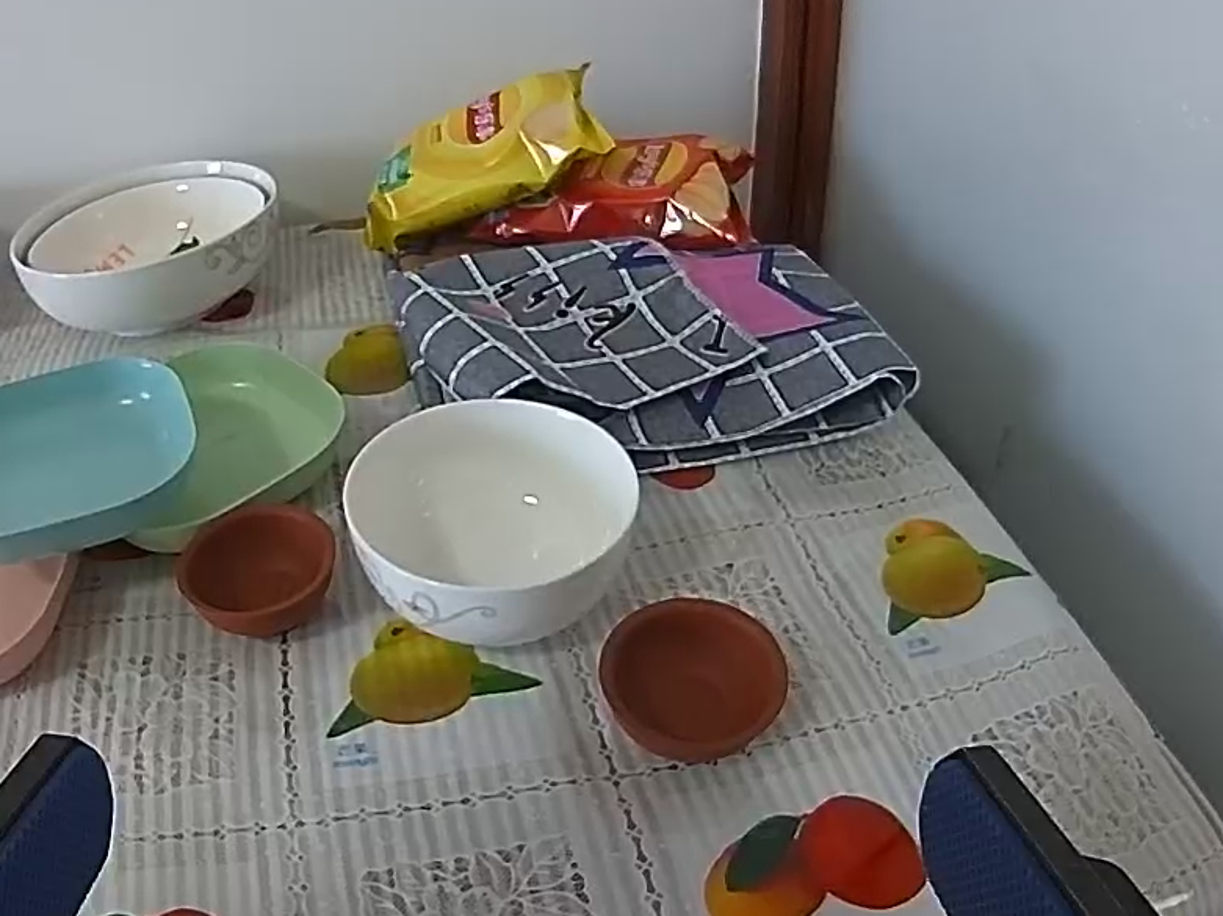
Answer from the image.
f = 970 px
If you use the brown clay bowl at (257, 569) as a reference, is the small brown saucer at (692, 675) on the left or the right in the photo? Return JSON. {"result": "right"}
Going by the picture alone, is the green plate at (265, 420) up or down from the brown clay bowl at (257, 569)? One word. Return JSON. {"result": "up"}
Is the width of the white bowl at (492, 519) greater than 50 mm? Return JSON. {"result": true}
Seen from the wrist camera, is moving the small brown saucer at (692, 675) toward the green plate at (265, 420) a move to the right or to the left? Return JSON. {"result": "left"}
